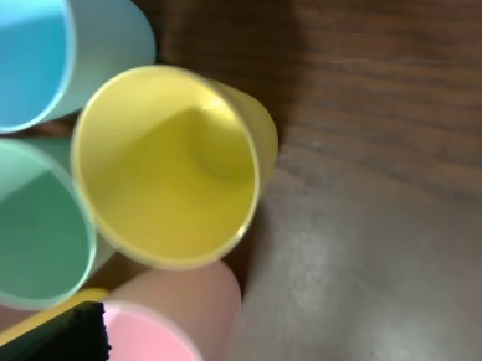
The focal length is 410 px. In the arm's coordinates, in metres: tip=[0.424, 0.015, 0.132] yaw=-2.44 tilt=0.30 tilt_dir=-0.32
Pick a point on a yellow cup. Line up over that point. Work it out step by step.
Yellow cup: pixel (177, 134)
Where the gripper would land: (328, 189)
Error right in the picture: about -0.081 m
Error up in the picture: about 0.032 m
Picture right, in the arm's axes = (cos(yaw), sin(yaw)) = (cos(-2.44), sin(-2.44)) = (-0.764, -0.645)
Picture up, in the arm's axes = (-sin(yaw), cos(yaw)) = (0.645, -0.764)
Move = error right * picture right + error up * picture up = -0.081 * (-0.764, -0.645) + 0.032 * (0.645, -0.764) = (0.083, 0.028) m
New position = tip + move = (0.424, 0.015) + (0.083, 0.028) = (0.507, 0.043) m
Length of the move = sqrt(0.083^2 + 0.028^2) = 0.088 m
Lined up to begin with (within 0.02 m)? 0.088 >= 0.02, so no
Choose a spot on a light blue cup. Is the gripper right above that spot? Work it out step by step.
Light blue cup: pixel (19, 34)
Where the gripper would land: (328, 189)
Error right in the picture: about -0.146 m
Error up in the picture: about 0.080 m
Picture right, in the arm's axes = (cos(yaw), sin(yaw)) = (cos(-2.44), sin(-2.44)) = (-0.764, -0.645)
Picture up, in the arm's axes = (-sin(yaw), cos(yaw)) = (0.645, -0.764)
Move = error right * picture right + error up * picture up = -0.146 * (-0.764, -0.645) + 0.080 * (0.645, -0.764) = (0.163, 0.033) m
New position = tip + move = (0.424, 0.015) + (0.163, 0.033) = (0.587, 0.048) m
Length of the move = sqrt(0.163^2 + 0.033^2) = 0.166 m
Lined up (within 0.02 m)? 0.166 >= 0.02, so no
